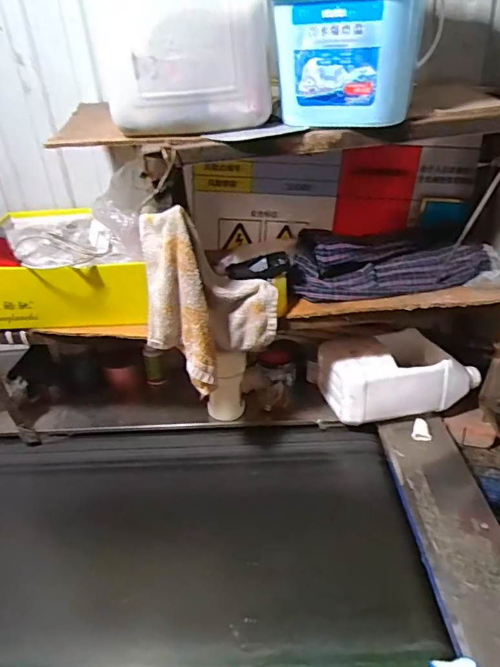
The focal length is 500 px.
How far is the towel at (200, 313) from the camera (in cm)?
78.3
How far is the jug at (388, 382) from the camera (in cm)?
100.3
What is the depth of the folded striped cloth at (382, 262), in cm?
90.2
